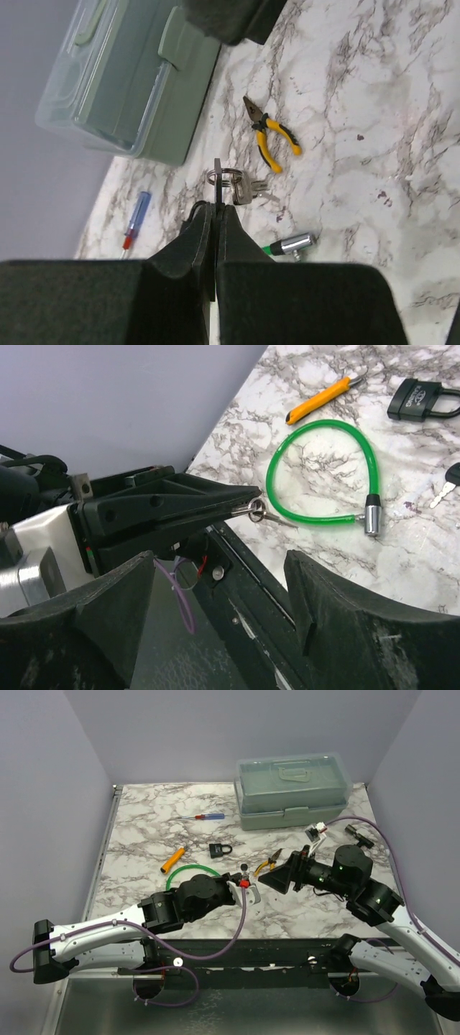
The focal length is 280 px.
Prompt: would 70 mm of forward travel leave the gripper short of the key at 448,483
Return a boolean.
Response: True

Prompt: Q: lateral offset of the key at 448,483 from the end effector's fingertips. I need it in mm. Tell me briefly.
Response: Estimate: 279 mm to the right.

